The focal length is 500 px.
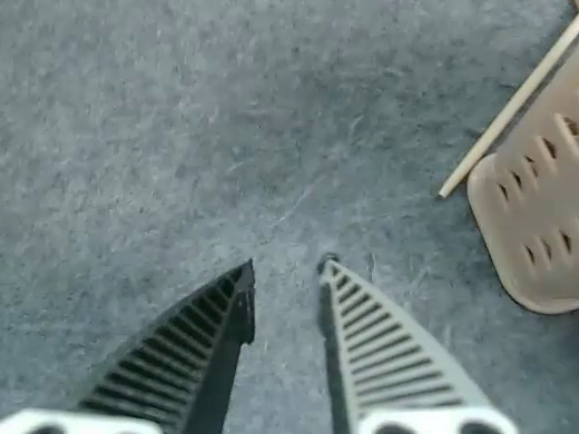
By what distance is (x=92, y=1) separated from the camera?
12.19 inches

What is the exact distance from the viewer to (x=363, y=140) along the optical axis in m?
0.256

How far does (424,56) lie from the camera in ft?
0.879

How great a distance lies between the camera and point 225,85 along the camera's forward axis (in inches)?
10.90

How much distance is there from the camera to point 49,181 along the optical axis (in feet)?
0.882

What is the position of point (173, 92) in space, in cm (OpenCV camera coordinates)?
(-6.6, -7.0, 27.9)

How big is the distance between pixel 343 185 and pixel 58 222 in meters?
0.150

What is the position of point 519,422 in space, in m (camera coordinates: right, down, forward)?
(0.091, 0.081, 0.207)

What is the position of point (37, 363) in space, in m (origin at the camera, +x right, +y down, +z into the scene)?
(-0.119, 0.069, 0.236)

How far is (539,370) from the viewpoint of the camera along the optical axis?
212 millimetres

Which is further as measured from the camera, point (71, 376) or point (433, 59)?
point (433, 59)

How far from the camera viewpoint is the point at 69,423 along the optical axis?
7.6 centimetres

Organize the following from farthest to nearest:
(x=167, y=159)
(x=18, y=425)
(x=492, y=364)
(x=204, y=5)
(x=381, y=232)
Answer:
(x=204, y=5), (x=167, y=159), (x=381, y=232), (x=492, y=364), (x=18, y=425)

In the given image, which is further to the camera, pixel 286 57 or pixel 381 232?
pixel 286 57

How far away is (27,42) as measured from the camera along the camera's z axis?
304 mm

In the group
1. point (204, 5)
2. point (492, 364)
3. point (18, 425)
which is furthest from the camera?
point (204, 5)

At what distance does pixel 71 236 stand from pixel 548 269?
218 mm

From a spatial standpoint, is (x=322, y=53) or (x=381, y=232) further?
(x=322, y=53)

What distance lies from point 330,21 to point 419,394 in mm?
242

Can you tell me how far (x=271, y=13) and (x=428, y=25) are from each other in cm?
8.8

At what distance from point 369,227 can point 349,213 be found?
1.2cm

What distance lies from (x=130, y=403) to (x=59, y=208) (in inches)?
8.09

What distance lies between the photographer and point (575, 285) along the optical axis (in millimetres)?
181
